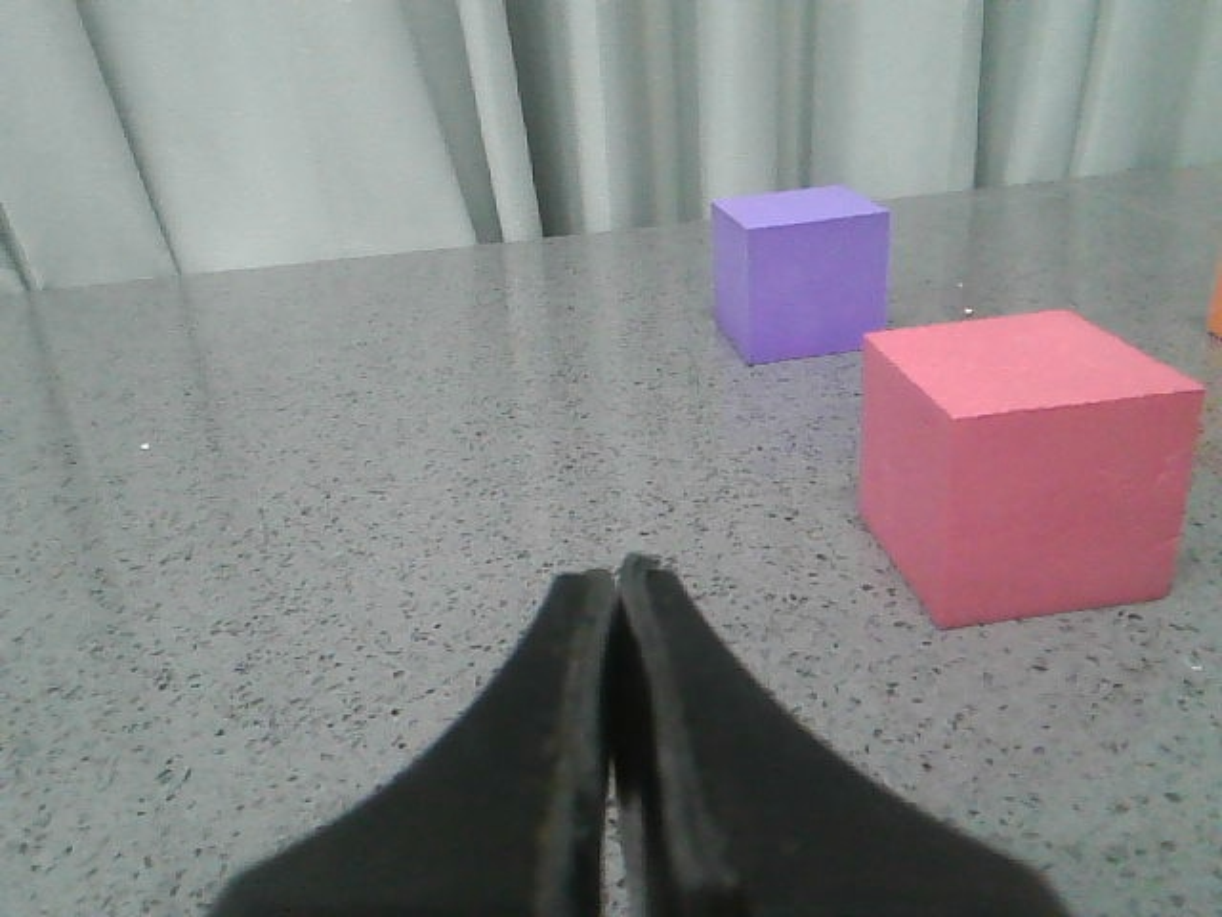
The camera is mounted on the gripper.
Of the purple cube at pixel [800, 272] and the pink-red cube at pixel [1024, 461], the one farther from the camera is the purple cube.
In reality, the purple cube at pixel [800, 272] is 8.3 centimeters wide.
